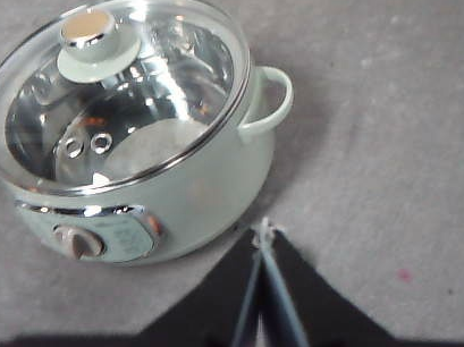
how wide would u say the pot is
(Unit: millimetres) Reply in plain English.
=> About 238 mm, judging by the image.
